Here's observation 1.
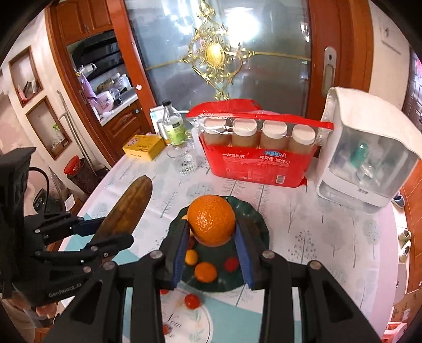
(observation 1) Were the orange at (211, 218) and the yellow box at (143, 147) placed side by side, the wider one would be the yellow box.
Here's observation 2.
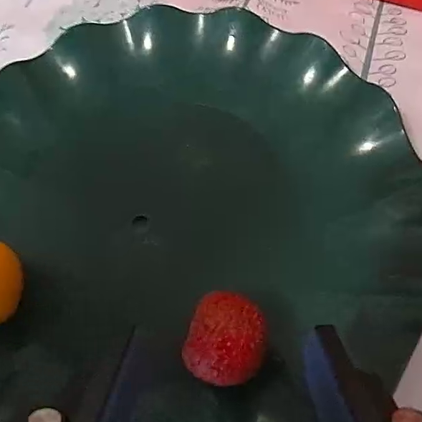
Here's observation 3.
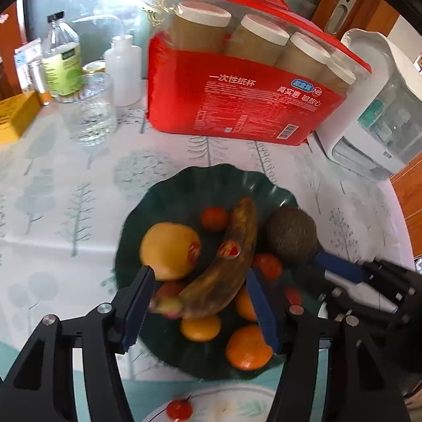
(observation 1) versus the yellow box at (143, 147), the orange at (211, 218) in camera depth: closer
